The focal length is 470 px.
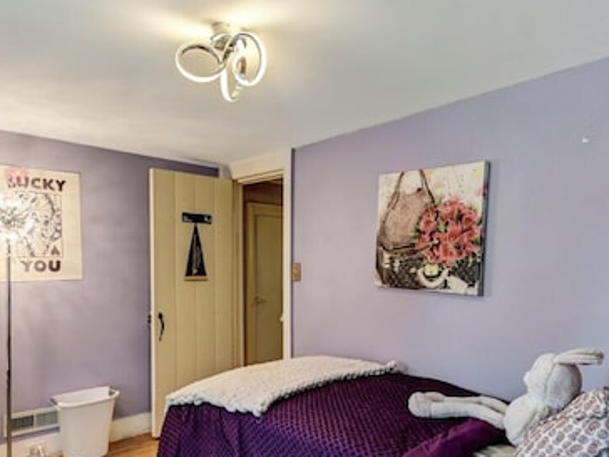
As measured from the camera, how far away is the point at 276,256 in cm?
470

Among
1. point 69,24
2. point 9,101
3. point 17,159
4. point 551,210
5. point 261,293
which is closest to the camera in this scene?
point 69,24

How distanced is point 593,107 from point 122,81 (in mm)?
2068

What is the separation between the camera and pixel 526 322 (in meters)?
2.13

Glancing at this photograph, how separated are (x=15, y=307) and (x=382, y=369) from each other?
2.38 metres

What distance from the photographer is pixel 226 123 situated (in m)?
2.85

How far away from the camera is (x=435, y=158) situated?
254cm

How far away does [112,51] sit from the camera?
1863mm

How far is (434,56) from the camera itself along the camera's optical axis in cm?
192

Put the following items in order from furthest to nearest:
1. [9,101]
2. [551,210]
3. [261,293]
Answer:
[261,293] → [9,101] → [551,210]

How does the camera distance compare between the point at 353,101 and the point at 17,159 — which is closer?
the point at 353,101

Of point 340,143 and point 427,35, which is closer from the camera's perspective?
point 427,35

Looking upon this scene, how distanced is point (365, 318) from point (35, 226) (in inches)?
89.1

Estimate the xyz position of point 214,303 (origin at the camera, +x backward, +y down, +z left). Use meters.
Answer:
(-3.73, 0.61, 0.72)

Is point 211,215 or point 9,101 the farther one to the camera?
point 211,215

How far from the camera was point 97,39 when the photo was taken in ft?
5.78

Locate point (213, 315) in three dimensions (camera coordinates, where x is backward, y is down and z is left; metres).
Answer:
(-3.71, 0.70, 0.73)

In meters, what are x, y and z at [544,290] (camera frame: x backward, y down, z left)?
(-2.08, 0.28, -1.08)

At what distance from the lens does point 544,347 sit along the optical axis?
6.79ft

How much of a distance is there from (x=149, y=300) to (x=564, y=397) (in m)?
2.96

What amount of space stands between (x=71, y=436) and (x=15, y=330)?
2.56 ft

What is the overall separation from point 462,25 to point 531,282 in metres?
1.17

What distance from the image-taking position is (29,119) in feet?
9.16
